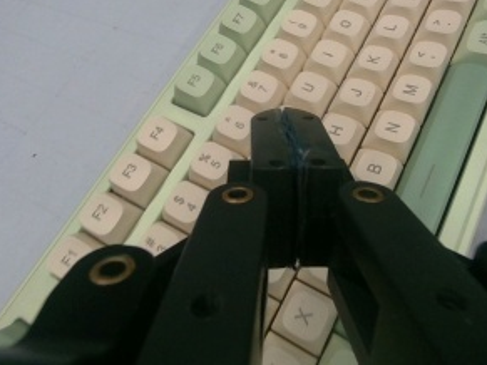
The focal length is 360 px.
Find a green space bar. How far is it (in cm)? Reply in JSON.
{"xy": [434, 166], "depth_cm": 13.0}
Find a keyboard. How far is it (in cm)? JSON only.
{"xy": [384, 46], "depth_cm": 15.8}
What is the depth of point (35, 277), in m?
0.140
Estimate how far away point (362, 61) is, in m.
0.154
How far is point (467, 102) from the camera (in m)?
0.138
